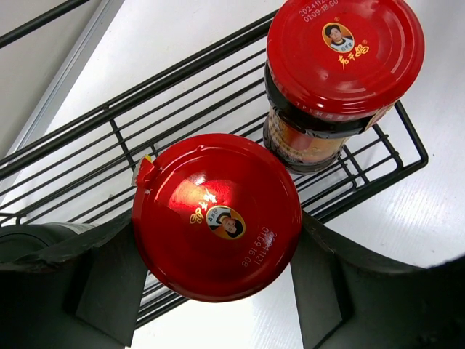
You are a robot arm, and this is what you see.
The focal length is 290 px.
### I need to know whether the red-capped jar seen at (346, 57) is less than 200 millimetres from the hand's fingertips. (yes/no)
Yes

### Left or right of the gripper: the rack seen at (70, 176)? Use a full sentence.
Relative to my fingers, the rack is on my left.

### Tell me how much farther the gripper must advance to line up with the rack. Use a full sentence.
To be level with the rack, the gripper must still advance 179 millimetres.

